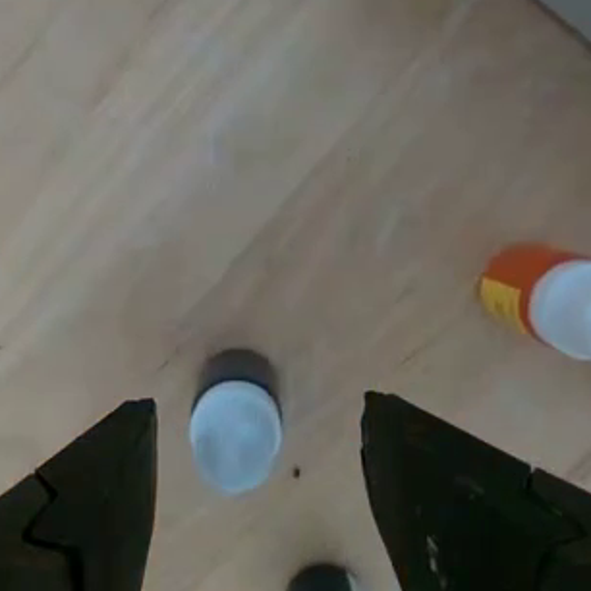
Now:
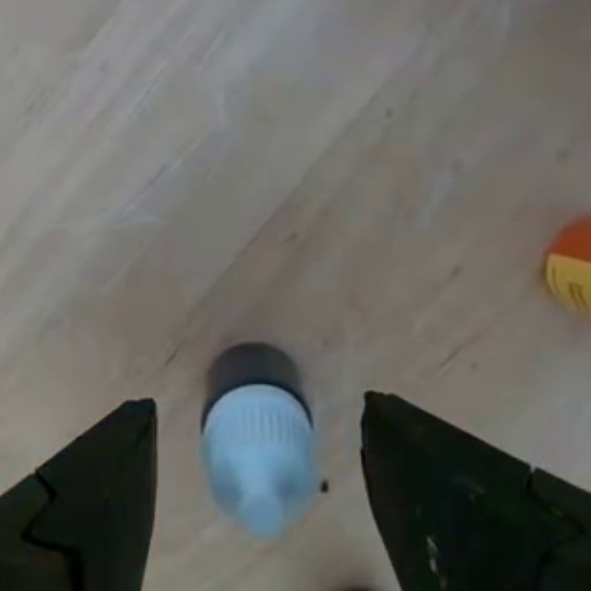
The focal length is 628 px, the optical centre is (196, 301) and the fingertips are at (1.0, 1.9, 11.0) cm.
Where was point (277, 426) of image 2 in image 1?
[247, 413]
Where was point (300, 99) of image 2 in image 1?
[276, 146]
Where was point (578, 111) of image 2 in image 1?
[504, 158]
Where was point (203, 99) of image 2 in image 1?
[196, 146]
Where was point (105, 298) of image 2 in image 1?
[113, 309]
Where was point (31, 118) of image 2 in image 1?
[53, 162]
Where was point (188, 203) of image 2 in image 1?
[183, 231]
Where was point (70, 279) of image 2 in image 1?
[84, 292]
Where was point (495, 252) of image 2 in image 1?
[440, 273]
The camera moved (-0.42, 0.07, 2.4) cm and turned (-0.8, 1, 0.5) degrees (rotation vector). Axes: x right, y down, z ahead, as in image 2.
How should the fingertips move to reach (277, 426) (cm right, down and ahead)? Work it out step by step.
Match in image 1: (247, 413)
Lens distortion: small
Corrected for the turn = (247, 413) rotated by (0.8, -1, -0.5) degrees = (237, 403)
Parallax in x = 237 - 277 = -40 px
Pixels from centre = 237 - 196 = 41 px
Depth = (focal length * move right - pixels from centre * move ahead) / parallax = (628 * (-0.42) - 41 * 2.4) / (-40) = (-263.76 - 98.4) / (-40) = -362.16 / (-40) = 9.1 cm
Right of the camera = (x - centre x) * depth / focal length = (277 - 196) * 9.1 / 628 = 1.2 cm
Down from the camera = (y - centre y) * depth / focal length = (426 - 301) * 9.1 / 628 = 1.8 cm
From the fingertips = (right, down, depth) - fingertips = (1.2, 1.8, 9.1) - (1.0, 1.9, 11.0) = (0.2, -0.1, -1.9) cm
Would the fingertips close on that exact spot? yes
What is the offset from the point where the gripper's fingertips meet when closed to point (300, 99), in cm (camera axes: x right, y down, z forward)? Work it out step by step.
Match in image 1: (276, 146)
Lens distortion: small
Corrected for the turn = (276, 146) rotated by (0.8, -1, -0.5) degrees = (264, 136)
Parallax in y = 136 - 99 = 37 px
Pixels from centre = 136 - 301 = -165 px
Depth = (focal length * move down - pixels from centre * move ahead) / parallax = (628 * 0.07 - (-165) * 2.4) / 37 = (43.96 - (-396)) / 37 = 439.96 / 37 = 11.9 cm
Right of the camera = (x - centre x) * depth / focal length = (300 - 196) * 11.9 / 628 = 2.0 cm
Down from the camera = (y - centre y) * depth / focal length = (99 - 301) * 11.9 / 628 = -3.8 cm
From the fingertips = (right, down, depth) - fingertips = (2.0, -3.8, 11.9) - (1.0, 1.9, 11.0) = (1.0, -5.7, 0.9) cm
Would the fingertips close on that exact spot? no
